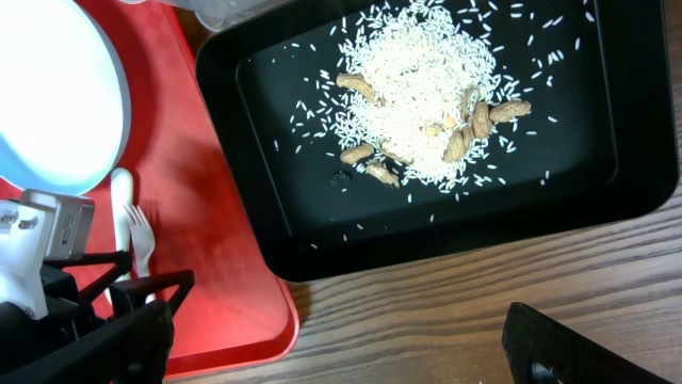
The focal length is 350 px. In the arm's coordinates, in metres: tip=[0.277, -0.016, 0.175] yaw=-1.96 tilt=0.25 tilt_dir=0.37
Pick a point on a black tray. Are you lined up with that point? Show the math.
Black tray: pixel (607, 150)
Spot straight below the gripper: (379, 180)
Gap right in the picture ≈ 0.153 m
Gap up in the picture ≈ 0.027 m
Picture right, in the arm's axes = (cos(yaw), sin(yaw)) = (cos(-1.96), sin(-1.96)) = (-0.379, -0.925)
Picture up, in the arm's axes = (-sin(yaw), cos(yaw)) = (0.925, -0.379)
Move = gap right · picture right + gap up · picture up = 0.153 · (-0.379, -0.925) + 0.027 · (0.925, -0.379) = (-0.033, -0.152) m
Goal = tip + move = (0.277, -0.016) + (-0.033, -0.152) = (0.244, -0.168) m
Distance to move = √((-0.033)² + (-0.152)²) = 0.156 m
Lined up (within 0.02 m)? 0.156 ≥ 0.02, so no
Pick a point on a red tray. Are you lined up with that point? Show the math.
Red tray: pixel (238, 316)
Spot straight below the gripper: (379, 180)
Gap right in the picture ≈ -0.131 m
Gap up in the picture ≈ -0.139 m
Picture right, in the arm's axes = (cos(yaw), sin(yaw)) = (cos(-1.96), sin(-1.96)) = (-0.379, -0.925)
Picture up, in the arm's axes = (-sin(yaw), cos(yaw)) = (0.925, -0.379)
Move = gap right · picture right + gap up · picture up = -0.131 · (-0.379, -0.925) + (-0.139) · (0.925, -0.379) = (-0.079, 0.174) m
Goal = tip + move = (0.277, -0.016) + (-0.079, 0.174) = (0.198, 0.158) m
Distance to move = √((-0.079)² + 0.174²) = 0.191 m
Lined up (within 0.02 m)? 0.191 ≥ 0.02, so no
